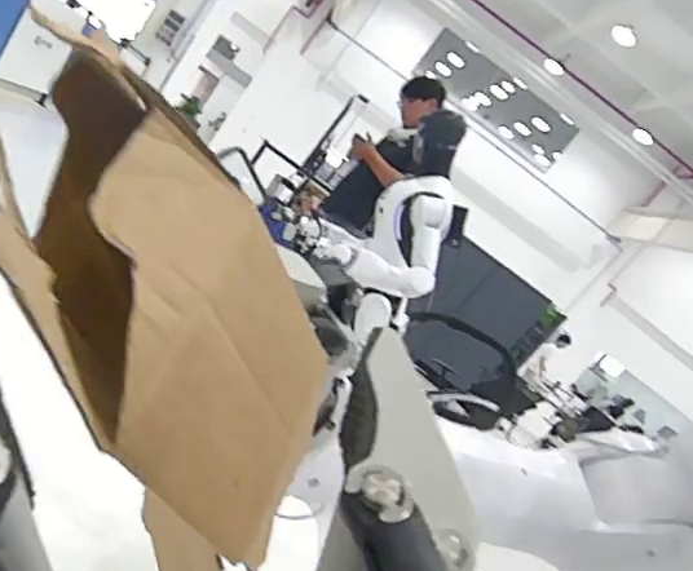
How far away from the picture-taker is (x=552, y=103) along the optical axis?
797.3cm

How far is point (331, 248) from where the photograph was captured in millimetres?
2304

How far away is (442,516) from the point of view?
96 mm

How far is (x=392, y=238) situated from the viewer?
2514mm

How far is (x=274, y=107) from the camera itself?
7744 mm

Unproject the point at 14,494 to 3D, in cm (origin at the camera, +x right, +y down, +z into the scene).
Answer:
(-5.0, 3.2, 8.4)

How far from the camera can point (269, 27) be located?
768.7 cm

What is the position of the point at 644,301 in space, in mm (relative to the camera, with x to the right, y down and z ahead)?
(3253, 205, 7836)

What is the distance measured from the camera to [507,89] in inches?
313.95

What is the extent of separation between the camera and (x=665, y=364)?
304.10 inches

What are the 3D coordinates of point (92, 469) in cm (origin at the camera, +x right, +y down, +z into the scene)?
(-20.7, 15.4, 47.8)

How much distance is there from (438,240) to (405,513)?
235.7cm

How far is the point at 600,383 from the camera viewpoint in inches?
306.06
